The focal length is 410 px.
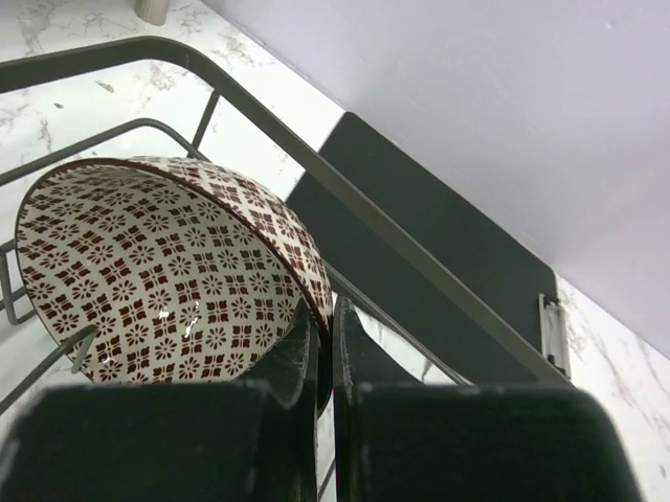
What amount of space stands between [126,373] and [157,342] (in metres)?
0.017

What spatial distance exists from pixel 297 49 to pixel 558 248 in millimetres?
357

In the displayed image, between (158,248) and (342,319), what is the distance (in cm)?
9.1

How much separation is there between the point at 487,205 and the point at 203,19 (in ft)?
1.133

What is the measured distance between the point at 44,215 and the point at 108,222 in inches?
0.81

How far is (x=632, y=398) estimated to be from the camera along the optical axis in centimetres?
43.0

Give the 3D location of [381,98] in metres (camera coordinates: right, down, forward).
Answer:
(0.049, -0.154, 0.411)

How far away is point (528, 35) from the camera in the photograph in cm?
33.5

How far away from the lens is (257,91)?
14.35 inches

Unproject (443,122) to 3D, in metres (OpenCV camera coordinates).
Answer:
(0.110, -0.129, 0.408)

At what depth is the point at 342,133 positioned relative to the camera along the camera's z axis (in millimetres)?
397

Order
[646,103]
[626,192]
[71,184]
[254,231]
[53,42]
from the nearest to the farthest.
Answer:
[254,231], [71,184], [53,42], [646,103], [626,192]

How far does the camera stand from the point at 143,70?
30.6 cm

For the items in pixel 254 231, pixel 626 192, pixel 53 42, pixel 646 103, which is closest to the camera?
pixel 254 231

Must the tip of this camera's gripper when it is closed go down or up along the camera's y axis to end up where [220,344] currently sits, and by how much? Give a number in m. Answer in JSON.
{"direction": "down", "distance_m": 0.019}

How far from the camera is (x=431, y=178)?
442mm

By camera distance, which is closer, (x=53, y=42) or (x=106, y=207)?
(x=106, y=207)

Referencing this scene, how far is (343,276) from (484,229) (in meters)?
0.222

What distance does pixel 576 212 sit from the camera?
1.408ft

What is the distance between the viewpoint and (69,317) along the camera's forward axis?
160 millimetres

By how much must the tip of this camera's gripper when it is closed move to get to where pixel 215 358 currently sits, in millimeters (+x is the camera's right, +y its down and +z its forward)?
(-48, 24, 22)

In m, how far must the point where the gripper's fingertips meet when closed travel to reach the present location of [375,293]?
0.165

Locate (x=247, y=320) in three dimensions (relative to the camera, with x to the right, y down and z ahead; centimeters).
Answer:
(-3.6, 2.9, 17.1)

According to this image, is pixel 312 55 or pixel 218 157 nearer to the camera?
pixel 218 157

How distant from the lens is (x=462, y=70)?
369mm

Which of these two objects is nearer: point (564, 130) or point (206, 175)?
point (206, 175)

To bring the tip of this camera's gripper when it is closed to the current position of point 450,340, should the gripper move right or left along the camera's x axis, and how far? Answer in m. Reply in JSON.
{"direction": "right", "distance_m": 0.096}
